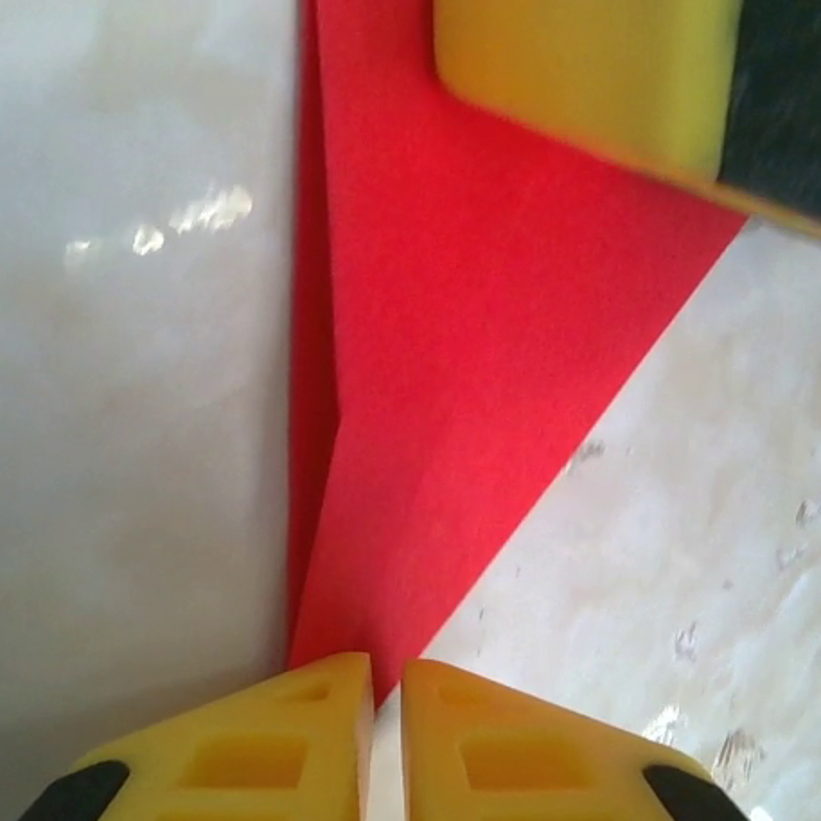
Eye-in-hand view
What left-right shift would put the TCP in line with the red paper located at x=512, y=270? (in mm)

17 millimeters right

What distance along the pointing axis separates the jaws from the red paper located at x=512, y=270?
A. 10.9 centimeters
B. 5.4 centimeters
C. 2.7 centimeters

C. 2.7 centimeters

